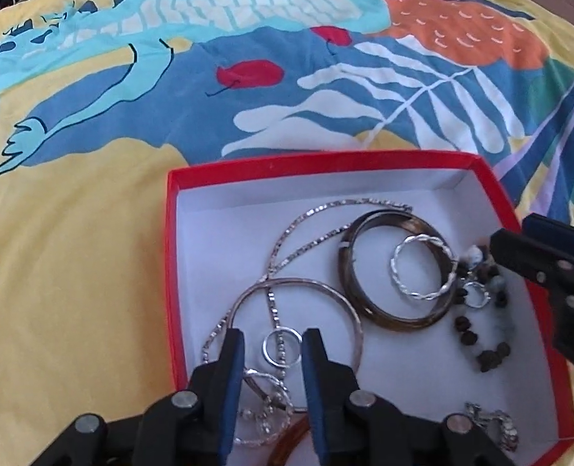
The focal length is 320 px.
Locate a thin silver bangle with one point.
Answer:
(345, 314)

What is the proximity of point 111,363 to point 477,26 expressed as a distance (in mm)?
547

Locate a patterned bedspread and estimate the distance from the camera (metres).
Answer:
[13, 267], 0.150 metres

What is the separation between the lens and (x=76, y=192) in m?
0.183

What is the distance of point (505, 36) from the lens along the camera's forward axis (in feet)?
1.007

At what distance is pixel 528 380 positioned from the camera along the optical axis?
0.475 feet

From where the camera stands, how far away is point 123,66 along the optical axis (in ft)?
0.885

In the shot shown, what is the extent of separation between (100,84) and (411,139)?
0.286m

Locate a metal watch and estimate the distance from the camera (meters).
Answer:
[497,425], 0.134 meters

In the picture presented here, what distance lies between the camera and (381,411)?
0.224 feet

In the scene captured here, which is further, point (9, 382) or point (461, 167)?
point (461, 167)

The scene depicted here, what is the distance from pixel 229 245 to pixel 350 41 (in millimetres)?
306

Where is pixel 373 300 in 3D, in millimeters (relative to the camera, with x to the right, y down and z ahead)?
(48, 37, 171)

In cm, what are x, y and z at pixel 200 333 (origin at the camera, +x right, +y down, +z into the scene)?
(-4.3, 5.0, 15.1)

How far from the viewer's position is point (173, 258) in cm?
14.0

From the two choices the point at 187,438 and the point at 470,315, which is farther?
the point at 470,315

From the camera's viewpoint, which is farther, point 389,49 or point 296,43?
point 389,49

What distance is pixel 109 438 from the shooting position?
58 millimetres

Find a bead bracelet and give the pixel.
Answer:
(485, 341)

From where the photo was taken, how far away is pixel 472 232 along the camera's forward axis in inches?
7.71

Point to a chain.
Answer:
(313, 245)

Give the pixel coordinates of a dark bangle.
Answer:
(392, 267)

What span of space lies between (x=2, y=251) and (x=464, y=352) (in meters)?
0.302
